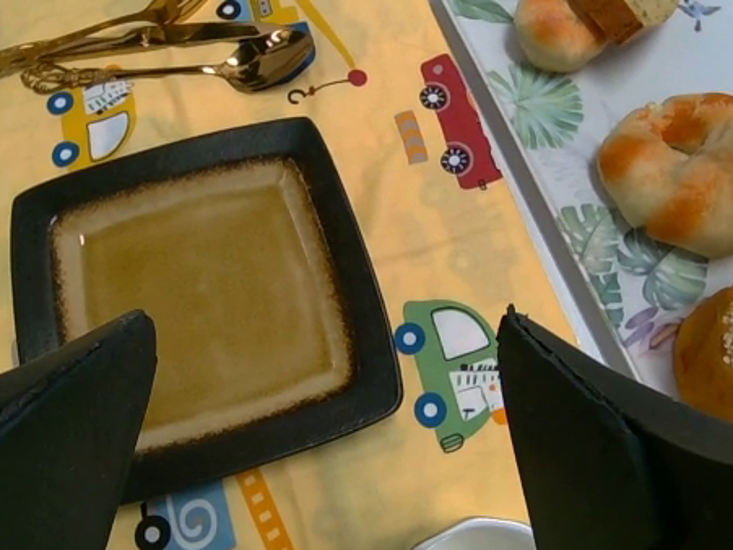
forward gripper travel left to the bread near (694, 166): 18.6 centimetres
end effector lateral offset to the bread near (694, 166): 19.9 centimetres to the right
